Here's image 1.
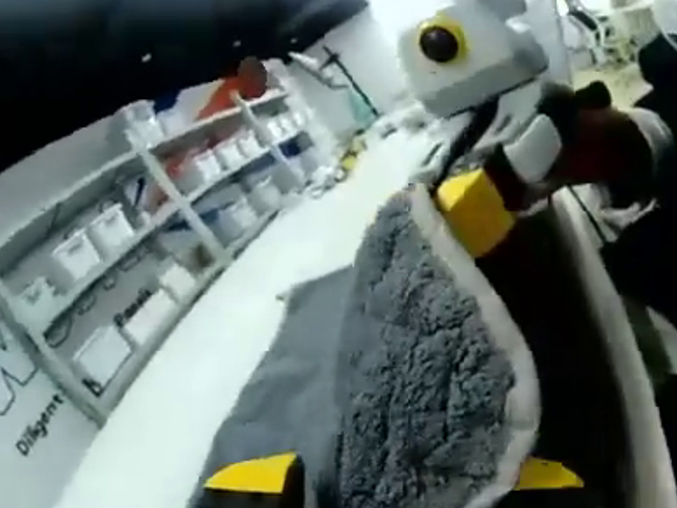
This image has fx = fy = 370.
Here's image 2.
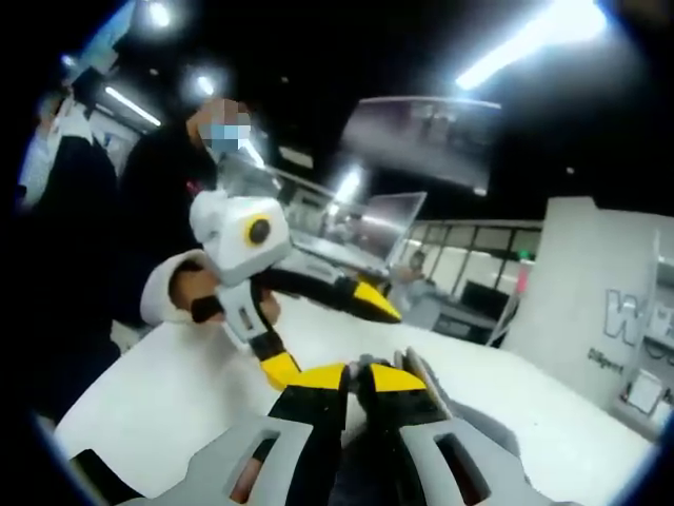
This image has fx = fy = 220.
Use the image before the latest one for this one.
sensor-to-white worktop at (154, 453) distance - 0.42 metres
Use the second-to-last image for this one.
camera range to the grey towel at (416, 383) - 0.09 metres
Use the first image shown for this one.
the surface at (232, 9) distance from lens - 3.17 metres
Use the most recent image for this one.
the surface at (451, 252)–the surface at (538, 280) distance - 2.73 metres
